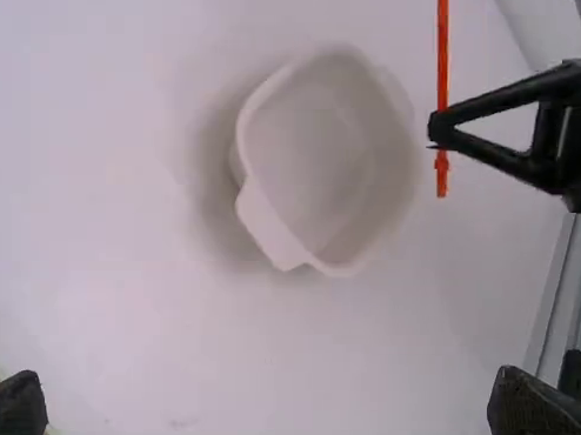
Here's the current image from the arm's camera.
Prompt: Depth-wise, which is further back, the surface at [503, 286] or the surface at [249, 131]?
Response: surface at [503, 286]

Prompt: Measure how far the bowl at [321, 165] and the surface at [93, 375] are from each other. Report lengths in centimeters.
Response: 23.7

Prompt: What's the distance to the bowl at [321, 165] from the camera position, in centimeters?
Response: 38.6

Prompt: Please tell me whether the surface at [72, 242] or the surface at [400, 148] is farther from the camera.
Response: surface at [400, 148]

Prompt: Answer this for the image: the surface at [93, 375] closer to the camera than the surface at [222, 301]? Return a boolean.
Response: True

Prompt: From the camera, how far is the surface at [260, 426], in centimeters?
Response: 28.6

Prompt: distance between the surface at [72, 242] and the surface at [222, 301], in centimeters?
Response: 9.9

